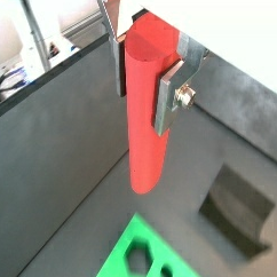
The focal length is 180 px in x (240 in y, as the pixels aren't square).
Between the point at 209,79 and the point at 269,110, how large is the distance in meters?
0.168

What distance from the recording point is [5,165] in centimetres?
33.0

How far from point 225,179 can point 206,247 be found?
0.133m

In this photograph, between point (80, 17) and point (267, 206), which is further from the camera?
point (80, 17)

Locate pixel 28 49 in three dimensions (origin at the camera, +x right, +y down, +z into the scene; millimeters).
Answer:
(-311, -187, 491)

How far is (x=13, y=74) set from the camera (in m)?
0.588

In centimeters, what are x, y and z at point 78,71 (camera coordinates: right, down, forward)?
(-14.0, -11.7, 41.1)

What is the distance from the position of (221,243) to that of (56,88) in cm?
43.5

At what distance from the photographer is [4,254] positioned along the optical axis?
32.9 centimetres

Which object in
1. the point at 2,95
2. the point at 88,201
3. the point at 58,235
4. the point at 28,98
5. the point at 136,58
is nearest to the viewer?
the point at 136,58

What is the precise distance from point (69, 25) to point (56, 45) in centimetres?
42.6

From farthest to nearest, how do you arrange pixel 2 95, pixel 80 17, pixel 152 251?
pixel 80 17 > pixel 2 95 > pixel 152 251

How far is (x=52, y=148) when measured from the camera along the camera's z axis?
14.86 inches

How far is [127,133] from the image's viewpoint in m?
0.487

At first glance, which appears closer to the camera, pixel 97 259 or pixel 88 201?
pixel 97 259

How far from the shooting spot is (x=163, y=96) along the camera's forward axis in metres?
0.124

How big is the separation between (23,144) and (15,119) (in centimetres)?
3.9

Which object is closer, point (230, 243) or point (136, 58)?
point (136, 58)

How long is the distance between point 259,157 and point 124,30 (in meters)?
0.505

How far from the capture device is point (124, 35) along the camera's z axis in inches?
5.07

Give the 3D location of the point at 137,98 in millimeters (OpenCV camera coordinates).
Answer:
(-1, -23, 140)

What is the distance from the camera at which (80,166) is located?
1.358ft

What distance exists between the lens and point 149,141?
0.563 feet
